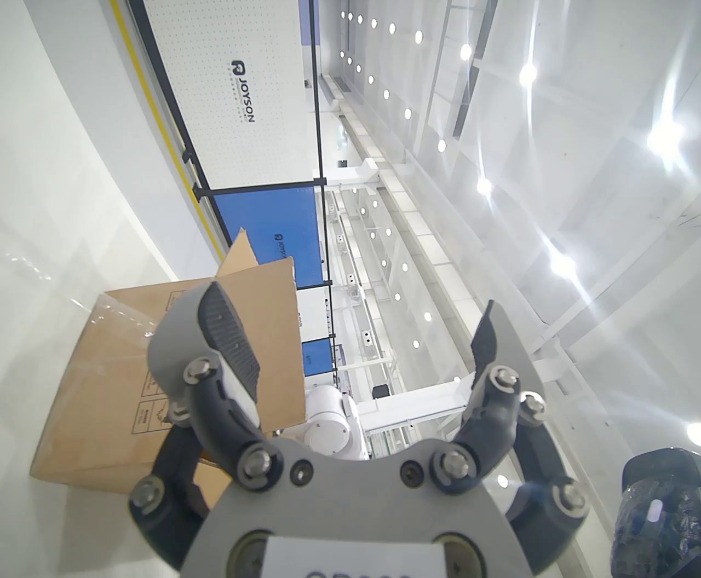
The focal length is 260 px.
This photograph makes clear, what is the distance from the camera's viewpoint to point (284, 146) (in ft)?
7.129

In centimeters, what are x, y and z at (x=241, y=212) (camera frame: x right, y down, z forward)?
(-115.5, -76.1, 257.1)

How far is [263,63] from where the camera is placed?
5.596 ft

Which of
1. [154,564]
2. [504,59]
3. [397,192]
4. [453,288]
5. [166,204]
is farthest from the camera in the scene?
[397,192]

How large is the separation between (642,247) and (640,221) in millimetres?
277

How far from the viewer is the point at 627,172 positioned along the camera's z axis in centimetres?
255.1

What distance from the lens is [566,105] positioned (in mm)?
2983

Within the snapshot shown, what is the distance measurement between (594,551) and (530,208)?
197.06 inches

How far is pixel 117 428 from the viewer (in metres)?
0.238

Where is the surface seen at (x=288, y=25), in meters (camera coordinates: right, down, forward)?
(-0.448, -1.702, 1.590)

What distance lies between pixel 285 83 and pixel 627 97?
10.973 ft

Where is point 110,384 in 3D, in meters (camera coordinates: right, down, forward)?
(-0.268, 0.104, 0.268)

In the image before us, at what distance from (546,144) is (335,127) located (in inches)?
241.22

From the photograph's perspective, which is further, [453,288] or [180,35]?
[453,288]

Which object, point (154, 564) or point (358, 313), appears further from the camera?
point (358, 313)

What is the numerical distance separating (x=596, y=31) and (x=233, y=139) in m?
3.876

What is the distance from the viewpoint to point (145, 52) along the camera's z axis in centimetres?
153.2

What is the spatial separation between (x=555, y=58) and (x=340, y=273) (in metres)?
5.885

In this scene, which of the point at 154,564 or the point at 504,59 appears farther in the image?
the point at 504,59

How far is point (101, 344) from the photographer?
30.5cm

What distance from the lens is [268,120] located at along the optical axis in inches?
78.30

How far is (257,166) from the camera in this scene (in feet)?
7.344

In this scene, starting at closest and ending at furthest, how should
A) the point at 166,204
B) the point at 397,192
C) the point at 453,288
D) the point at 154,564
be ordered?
the point at 154,564 < the point at 166,204 < the point at 453,288 < the point at 397,192
